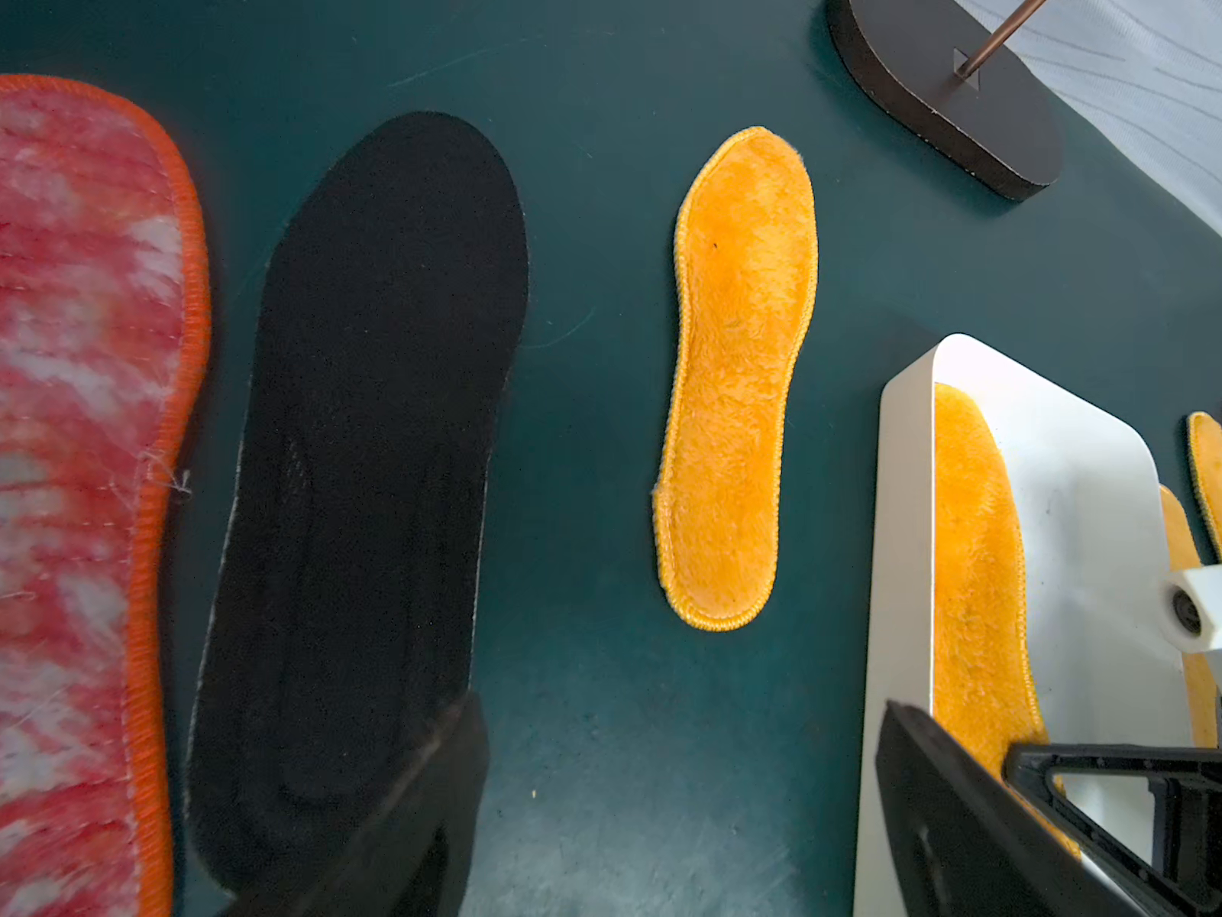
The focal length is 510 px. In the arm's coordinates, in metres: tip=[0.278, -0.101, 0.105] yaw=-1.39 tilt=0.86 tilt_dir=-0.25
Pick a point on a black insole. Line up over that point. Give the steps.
Black insole: at (339, 644)
Spot straight below the gripper: (570, 679)
Error right in the image ≈ -0.069 m
Error up in the image ≈ 0.013 m
Image right, in the arm's axes = (cos(yaw), sin(yaw)) = (cos(-1.39), sin(-1.39)) = (0.180, -0.984)
Image up, in the arm's axes = (-sin(yaw), cos(yaw)) = (0.984, 0.180)
Move = error right × image right + error up × image up = -0.069 × (0.180, -0.984) + 0.013 × (0.984, 0.180) = (0.000, 0.070) m
Goal = tip + move = (0.278, -0.101) + (0.000, 0.070) = (0.278, -0.031) m
Length of the move = √(0.000² + 0.070²) = 0.070 m
Lined up before the move (within 0.02 m)? 0.070 ≥ 0.02, so no
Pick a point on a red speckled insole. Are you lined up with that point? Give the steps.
Red speckled insole: at (85, 291)
Spot straight below the gripper: (570, 679)
Error right in the image ≈ -0.142 m
Error up in the image ≈ 0.101 m
Image right, in the arm's axes = (cos(yaw), sin(yaw)) = (cos(-1.39), sin(-1.39)) = (0.180, -0.984)
Image up, in the arm's axes = (-sin(yaw), cos(yaw)) = (0.984, 0.180)
Move = error right × image right + error up × image up = -0.142 × (0.180, -0.984) + 0.101 × (0.984, 0.180) = (0.074, 0.158) m
Goal = tip + move = (0.278, -0.101) + (0.074, 0.158) = (0.352, 0.057) m
Length of the move = √(0.074² + 0.158²) = 0.174 m
Lined up (within 0.02 m)? 0.174 ≥ 0.02, so no
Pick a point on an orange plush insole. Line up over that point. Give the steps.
Orange plush insole: at (747, 218)
Spot straight below the gripper: (570, 679)
Error right in the image ≈ 0.073 m
Error up in the image ≈ 0.194 m
Image right, in the arm's axes = (cos(yaw), sin(yaw)) = (cos(-1.39), sin(-1.39)) = (0.180, -0.984)
Image up, in the arm's axes = (-sin(yaw), cos(yaw)) = (0.984, 0.180)
Move = error right × image right + error up × image up = 0.073 × (0.180, -0.984) + 0.194 × (0.984, 0.180) = (0.204, -0.037) m
Goal = tip + move = (0.278, -0.101) + (0.204, -0.037) = (0.482, -0.138) m
Length of the move = √(0.204² + (-0.037)²) = 0.207 m
Lined up before the move (within 0.02 m)? 0.207 ≥ 0.02, so no
